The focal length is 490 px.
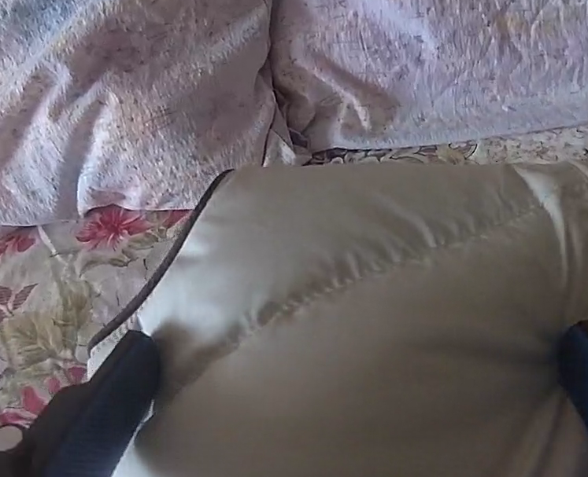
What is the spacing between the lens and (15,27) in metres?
0.261

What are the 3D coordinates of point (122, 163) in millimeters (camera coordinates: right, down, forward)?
(-106, -44, 281)

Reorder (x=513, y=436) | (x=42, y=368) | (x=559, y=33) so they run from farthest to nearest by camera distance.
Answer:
(x=559, y=33) > (x=42, y=368) > (x=513, y=436)

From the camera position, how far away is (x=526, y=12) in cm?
26.9

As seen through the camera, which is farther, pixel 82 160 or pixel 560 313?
pixel 82 160

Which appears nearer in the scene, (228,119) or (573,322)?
(573,322)

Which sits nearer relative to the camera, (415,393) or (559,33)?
(415,393)

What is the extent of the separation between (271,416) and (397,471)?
0.027m

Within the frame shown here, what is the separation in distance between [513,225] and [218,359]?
0.245ft

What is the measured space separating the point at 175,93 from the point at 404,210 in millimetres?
201

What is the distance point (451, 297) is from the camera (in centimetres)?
9.8

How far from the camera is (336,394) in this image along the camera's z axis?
3.54 inches

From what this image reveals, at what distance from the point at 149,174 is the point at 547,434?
0.833 feet

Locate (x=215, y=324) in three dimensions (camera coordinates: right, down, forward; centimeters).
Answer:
(-1.7, 1.9, 10.2)

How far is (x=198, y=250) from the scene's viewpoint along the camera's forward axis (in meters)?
0.112

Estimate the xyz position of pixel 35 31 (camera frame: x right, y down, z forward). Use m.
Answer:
(-0.175, -0.130, 0.264)

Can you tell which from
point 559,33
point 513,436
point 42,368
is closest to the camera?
point 513,436

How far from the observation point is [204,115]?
27.8cm

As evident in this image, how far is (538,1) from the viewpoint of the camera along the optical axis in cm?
26.5

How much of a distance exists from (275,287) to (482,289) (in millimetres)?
45

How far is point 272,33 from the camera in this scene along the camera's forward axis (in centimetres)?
29.8

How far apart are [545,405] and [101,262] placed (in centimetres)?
26.2

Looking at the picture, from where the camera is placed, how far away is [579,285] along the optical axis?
4.10 inches
